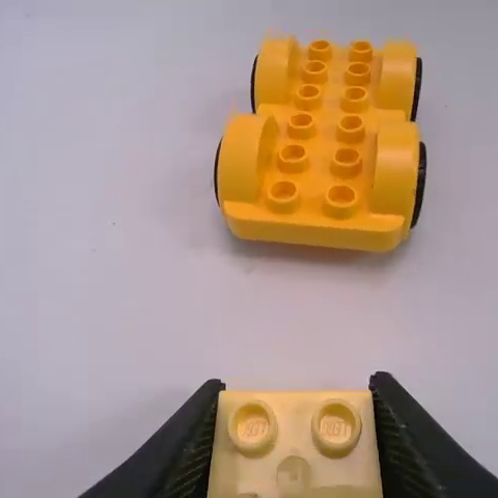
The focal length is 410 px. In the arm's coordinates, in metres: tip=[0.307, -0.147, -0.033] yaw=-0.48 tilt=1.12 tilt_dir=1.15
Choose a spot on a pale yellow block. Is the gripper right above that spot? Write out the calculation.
Pale yellow block: at (294, 472)
Where the gripper would land: (298, 399)
Error right in the picture ≈ 0.000 m
Error up in the picture ≈ -0.017 m
Picture right, in the arm's axes = (cos(yaw), sin(yaw)) = (cos(-0.48), sin(-0.48)) = (0.887, -0.462)
Picture up, in the arm's axes = (-sin(yaw), cos(yaw)) = (0.462, 0.887)
Move = error right × picture right + error up × picture up = 0.000 × (0.887, -0.462) + (-0.017) × (0.462, 0.887) = (-0.008, -0.015) m
Goal = tip + move = (0.307, -0.147) + (-0.008, -0.015) = (0.299, -0.162) m
Length of the move = √((-0.008)² + (-0.015)²) = 0.017 m
Lined up (within 0.02 m)? 0.017 < 0.02, so yes
